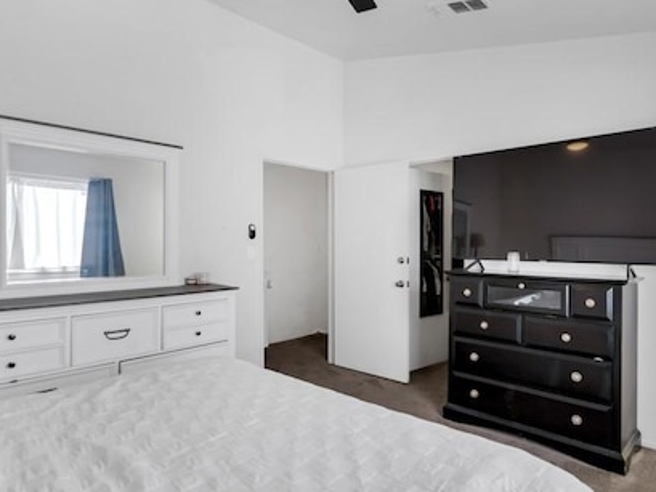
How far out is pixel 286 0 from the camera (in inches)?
136

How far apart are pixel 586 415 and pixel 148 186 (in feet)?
10.4

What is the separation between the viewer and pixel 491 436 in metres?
2.97

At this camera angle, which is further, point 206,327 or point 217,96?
point 217,96

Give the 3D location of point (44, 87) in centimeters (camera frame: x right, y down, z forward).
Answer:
(-169, -94, 287)

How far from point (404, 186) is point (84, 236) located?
256 centimetres

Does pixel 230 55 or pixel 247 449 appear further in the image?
pixel 230 55

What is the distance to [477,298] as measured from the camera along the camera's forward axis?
10.4ft

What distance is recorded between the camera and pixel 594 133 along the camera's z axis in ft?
10.2

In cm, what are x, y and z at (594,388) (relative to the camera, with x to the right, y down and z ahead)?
(156, 84, 262)

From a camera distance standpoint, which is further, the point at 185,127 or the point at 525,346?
the point at 185,127

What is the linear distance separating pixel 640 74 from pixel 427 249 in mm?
2227

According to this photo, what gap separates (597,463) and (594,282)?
1044 millimetres

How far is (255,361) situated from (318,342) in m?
1.96

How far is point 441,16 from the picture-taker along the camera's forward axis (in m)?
3.30

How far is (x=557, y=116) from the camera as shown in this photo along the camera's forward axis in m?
3.31

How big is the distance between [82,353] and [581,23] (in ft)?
11.8

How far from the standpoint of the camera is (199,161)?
3625 mm

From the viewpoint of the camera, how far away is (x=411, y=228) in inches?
165

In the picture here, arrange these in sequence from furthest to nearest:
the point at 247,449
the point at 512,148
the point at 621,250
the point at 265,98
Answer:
the point at 265,98 > the point at 512,148 > the point at 621,250 > the point at 247,449

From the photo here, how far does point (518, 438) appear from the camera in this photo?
9.60 feet

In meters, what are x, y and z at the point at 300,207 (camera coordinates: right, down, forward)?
(-0.34, -0.49, 6.07)

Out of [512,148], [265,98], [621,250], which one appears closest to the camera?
[621,250]
